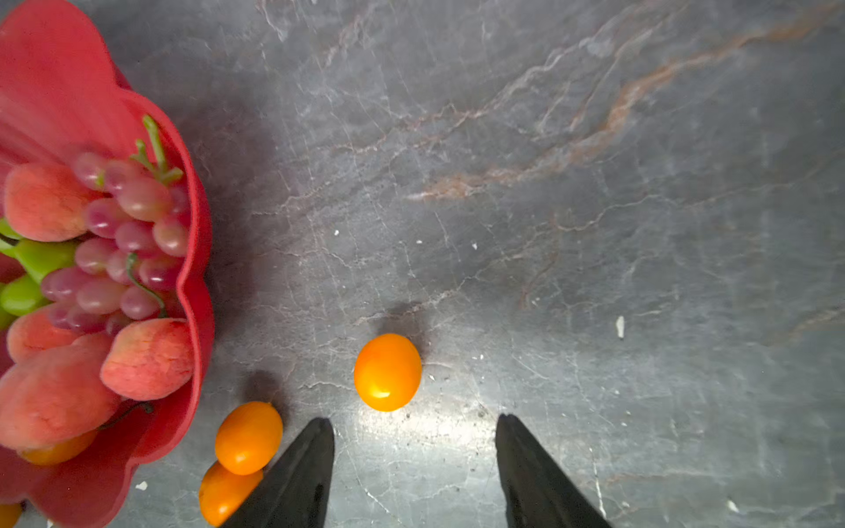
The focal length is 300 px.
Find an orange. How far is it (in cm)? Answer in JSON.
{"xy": [388, 365], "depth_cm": 13.0}
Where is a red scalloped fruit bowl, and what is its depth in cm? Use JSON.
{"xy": [68, 101], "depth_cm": 17.0}
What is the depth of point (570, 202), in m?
0.13
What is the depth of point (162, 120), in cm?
12.1
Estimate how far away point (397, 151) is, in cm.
15.1
